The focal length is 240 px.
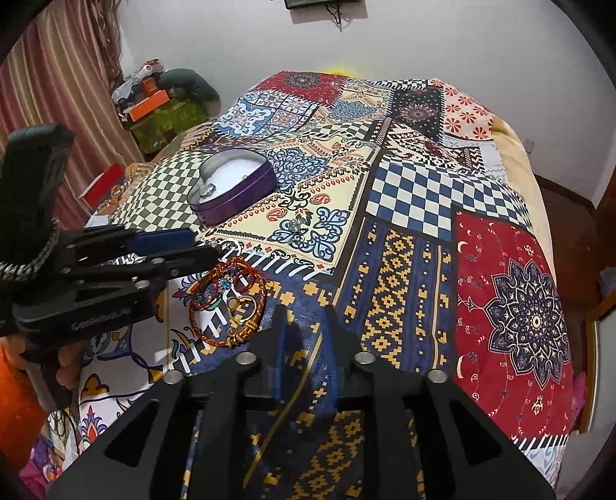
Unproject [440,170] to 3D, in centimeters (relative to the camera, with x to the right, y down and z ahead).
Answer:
(17.2, -10.3, 24.1)

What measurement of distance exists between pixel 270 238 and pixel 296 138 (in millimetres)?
213

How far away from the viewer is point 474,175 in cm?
23.3

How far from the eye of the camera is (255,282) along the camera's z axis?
15.8cm

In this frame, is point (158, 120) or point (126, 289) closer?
point (126, 289)

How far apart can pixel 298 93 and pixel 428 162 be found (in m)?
0.433

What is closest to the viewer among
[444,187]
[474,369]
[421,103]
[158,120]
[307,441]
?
[307,441]

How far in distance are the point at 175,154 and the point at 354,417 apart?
0.462 m

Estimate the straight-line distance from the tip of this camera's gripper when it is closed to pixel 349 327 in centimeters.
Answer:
3.0

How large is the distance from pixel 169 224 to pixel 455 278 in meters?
0.314

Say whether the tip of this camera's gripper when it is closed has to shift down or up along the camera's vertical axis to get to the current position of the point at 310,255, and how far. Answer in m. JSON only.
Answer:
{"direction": "up", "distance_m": 0.035}

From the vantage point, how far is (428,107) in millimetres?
451

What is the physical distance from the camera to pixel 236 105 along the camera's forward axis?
494mm

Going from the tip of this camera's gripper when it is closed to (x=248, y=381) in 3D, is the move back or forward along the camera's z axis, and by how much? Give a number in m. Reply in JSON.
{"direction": "back", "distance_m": 0.061}

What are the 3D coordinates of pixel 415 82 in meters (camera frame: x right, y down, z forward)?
(0.323, -0.481, 0.478)

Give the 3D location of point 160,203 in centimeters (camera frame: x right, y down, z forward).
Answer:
(-20.4, -7.5, 29.9)

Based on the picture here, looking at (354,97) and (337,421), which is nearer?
(337,421)

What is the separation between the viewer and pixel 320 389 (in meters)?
0.106

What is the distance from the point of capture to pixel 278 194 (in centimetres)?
21.7

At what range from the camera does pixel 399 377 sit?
0.065 metres

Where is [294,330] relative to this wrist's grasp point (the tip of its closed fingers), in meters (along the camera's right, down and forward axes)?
(-0.004, 0.007, 0.002)

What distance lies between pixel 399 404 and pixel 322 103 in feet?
2.086

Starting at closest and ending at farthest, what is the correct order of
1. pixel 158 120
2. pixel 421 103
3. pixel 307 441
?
pixel 307 441 < pixel 421 103 < pixel 158 120

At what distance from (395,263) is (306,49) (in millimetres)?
1423

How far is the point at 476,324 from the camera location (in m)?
0.133

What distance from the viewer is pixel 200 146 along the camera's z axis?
1.290 ft

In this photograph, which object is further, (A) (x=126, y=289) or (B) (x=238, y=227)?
(B) (x=238, y=227)
